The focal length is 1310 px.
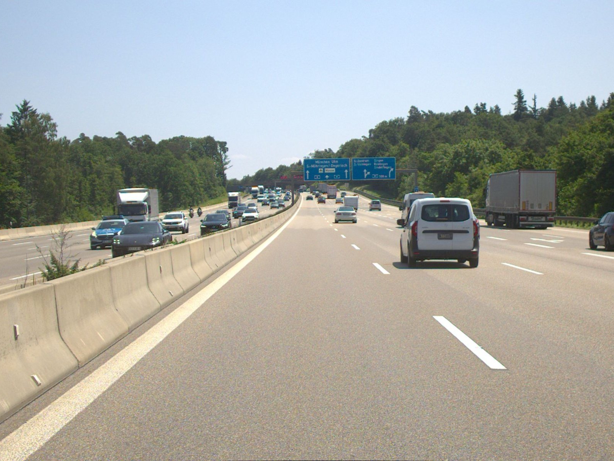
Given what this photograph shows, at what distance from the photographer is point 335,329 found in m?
16.5

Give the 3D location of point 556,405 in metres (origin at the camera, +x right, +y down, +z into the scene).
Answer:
(1.94, 1.35, 10.23)

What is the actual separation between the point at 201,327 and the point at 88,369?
4254mm

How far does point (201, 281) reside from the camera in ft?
80.0

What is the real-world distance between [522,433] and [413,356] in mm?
4561

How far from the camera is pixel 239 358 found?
533 inches

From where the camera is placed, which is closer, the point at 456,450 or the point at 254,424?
the point at 456,450

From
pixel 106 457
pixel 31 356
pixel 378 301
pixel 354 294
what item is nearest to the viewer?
pixel 106 457

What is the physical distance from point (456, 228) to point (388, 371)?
1995 cm

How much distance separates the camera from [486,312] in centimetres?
1909

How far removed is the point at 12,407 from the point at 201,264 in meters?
16.6

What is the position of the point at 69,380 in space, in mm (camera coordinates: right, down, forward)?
(-2053, 1285, 11384)

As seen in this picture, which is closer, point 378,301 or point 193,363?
point 193,363

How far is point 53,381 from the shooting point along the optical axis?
35.3ft

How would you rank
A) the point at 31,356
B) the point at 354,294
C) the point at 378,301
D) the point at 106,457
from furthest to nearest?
1. the point at 354,294
2. the point at 378,301
3. the point at 31,356
4. the point at 106,457

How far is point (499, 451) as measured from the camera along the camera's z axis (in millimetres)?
8459

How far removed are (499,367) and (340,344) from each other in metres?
2.56

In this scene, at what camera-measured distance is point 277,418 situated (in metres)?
9.68

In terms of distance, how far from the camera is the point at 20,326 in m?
10.5

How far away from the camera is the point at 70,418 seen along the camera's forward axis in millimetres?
9531

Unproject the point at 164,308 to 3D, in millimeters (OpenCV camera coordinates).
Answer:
(-1992, 1079, 18382)

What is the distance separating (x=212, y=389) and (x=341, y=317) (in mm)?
7226

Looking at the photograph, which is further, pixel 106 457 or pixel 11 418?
pixel 11 418
